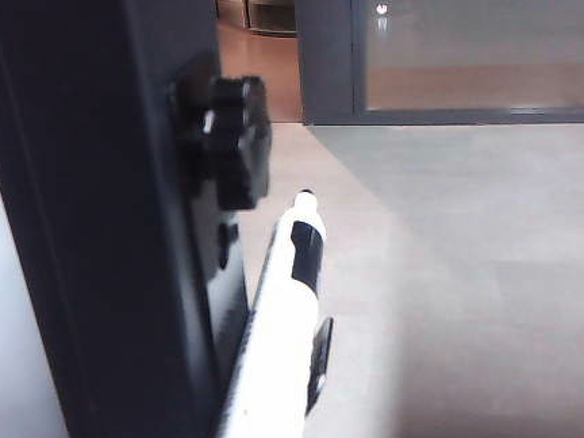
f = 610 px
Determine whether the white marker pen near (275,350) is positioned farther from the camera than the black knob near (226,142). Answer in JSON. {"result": true}
